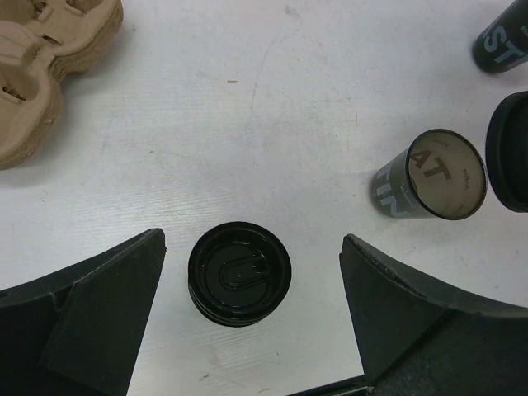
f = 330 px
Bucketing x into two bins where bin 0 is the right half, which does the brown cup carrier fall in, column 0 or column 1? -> column 1
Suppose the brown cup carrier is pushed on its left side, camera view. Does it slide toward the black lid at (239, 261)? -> yes
